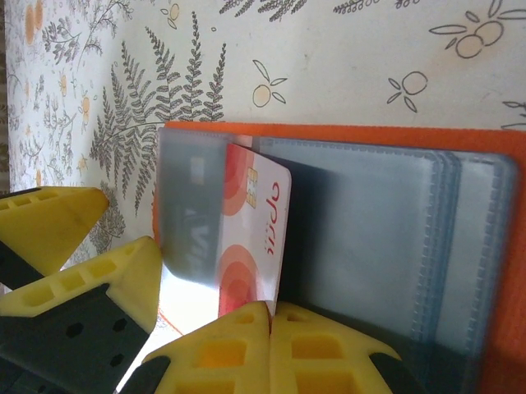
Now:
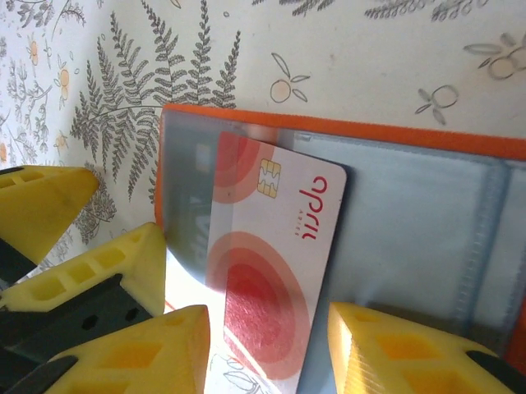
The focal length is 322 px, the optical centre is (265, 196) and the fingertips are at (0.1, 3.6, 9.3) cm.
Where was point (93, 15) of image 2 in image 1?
[108, 45]
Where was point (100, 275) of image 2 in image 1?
[89, 284]
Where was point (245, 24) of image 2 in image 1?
[229, 35]
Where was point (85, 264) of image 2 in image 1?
[77, 274]
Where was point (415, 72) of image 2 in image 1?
[383, 61]
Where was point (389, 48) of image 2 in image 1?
[358, 41]
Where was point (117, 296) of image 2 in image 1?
[103, 305]
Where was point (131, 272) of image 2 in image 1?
[119, 282]
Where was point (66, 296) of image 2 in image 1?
[53, 303]
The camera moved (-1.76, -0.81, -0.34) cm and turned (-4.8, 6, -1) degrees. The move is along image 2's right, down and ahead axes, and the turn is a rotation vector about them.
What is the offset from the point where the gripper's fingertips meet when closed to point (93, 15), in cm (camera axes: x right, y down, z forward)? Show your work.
In image 1: (108, 45)
Lens distortion: small
With the camera's turn undone = (108, 45) rotated by (4.8, -6, 1) degrees = (58, -3)
Parallax in x = 58 - 93 = -35 px
Pixels from centre = 58 - 265 = -207 px
Depth = (focal length * move right - pixels from centre * move ahead) / parallax = (322 * (-1.76) - (-207) * (-0.34)) / (-35) = (-566.72 - 70.38) / (-35) = -637.1 / (-35) = 18.2 cm
Right of the camera ~ -9.9 cm
Down from the camera ~ -10.4 cm
From the fingertips = (right, down, depth) - fingertips = (-9.9, -10.4, 18.2) - (0.1, 3.6, 9.3) = (-10.0, -14.0, 8.9) cm
Between the fingers? no
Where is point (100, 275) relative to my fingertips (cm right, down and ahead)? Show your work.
In image 1: (89, 284)
Lens distortion: small
With the camera's turn undone = (89, 284) rotated by (4.8, -6, 1) degrees = (45, 257)
Parallax in x = 45 - 100 = -55 px
Pixels from centre = 45 - 265 = -220 px
Depth = (focal length * move right - pixels from centre * move ahead) / parallax = (322 * (-1.76) - (-220) * (-0.34)) / (-55) = (-566.72 - 74.8) / (-55) = -641.52 / (-55) = 11.7 cm
Right of the camera = (x - centre x) * depth / focal length = (100 - 265) * 11.7 / 322 = -6.0 cm
Down from the camera = (y - centre y) * depth / focal length = (275 - 196) * 11.7 / 322 = 2.9 cm
From the fingertips = (right, down, depth) - fingertips = (-6.0, 2.9, 11.7) - (0.1, 3.6, 9.3) = (-6.1, -0.7, 2.4) cm
Between the fingers? no
